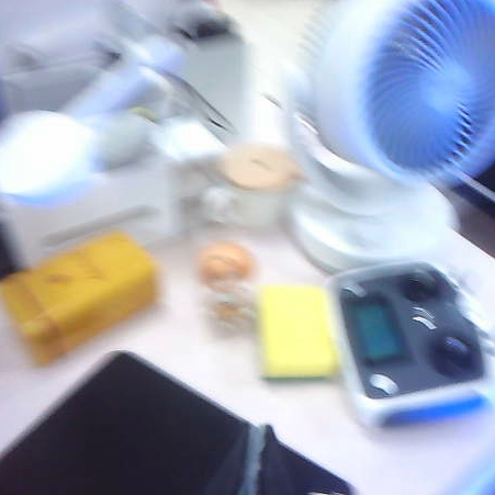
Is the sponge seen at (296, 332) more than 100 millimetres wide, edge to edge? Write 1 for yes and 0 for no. 0
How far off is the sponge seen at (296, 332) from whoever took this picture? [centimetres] 49.7
